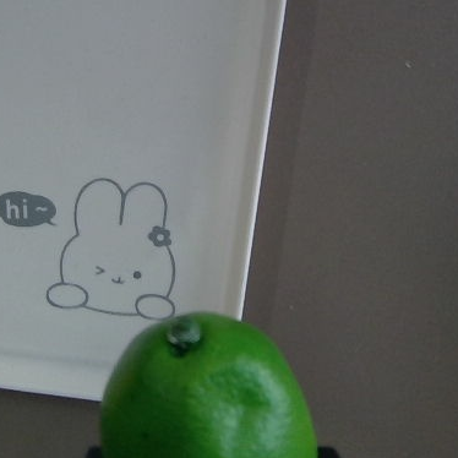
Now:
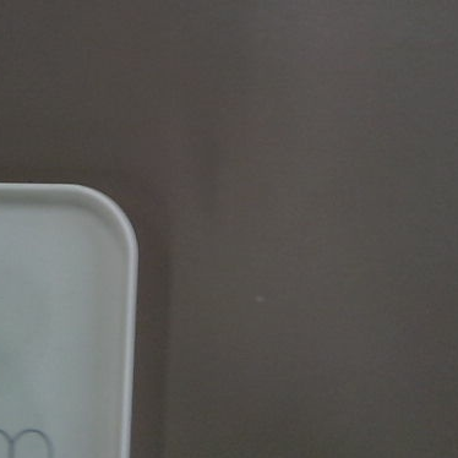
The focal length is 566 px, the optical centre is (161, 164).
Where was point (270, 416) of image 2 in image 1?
[397, 192]
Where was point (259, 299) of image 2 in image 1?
[404, 65]
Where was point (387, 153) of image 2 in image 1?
out of view
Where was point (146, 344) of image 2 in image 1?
[275, 103]
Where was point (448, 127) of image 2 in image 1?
out of view
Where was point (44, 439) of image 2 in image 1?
[153, 193]
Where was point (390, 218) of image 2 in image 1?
out of view
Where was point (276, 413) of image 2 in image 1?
[404, 189]
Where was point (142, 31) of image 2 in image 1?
out of view
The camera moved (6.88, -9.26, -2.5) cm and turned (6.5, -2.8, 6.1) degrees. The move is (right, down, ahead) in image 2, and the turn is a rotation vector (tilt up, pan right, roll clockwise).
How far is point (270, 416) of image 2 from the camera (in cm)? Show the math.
Same point in image 1: (397, 192)
Lens distortion: small
With the camera's turn undone = (397, 192) rotated by (-6.5, 2.8, -6.1) degrees = (438, 231)
Disparity in y = 231 − 416 = -185 px
Pixels from centre = 231 − 164 = 67 px
Depth = (focal length × move down − pixels from centre × move ahead) / disparity = (566 × (-9.26) − 67 × (-2.5)) / (-185) = (-5241.16 − (-167.5)) / (-185) = -5073.66 / (-185) = 27.4 cm
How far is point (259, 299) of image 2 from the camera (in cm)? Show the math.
Same point in image 1: (404, 65)
Lens distortion: small
With the camera's turn undone = (404, 65) rotated by (-6.5, 2.8, -6.1) degrees = (425, 102)
Disparity in y = 102 − 299 = -197 px
Pixels from centre = 102 − 164 = -62 px
Depth = (focal length × move down − pixels from centre × move ahead) / disparity = (566 × (-9.26) − (-62) × (-2.5)) / (-197) = (-5241.16 − 155) / (-197) = -5396.16 / (-197) = 27.4 cm
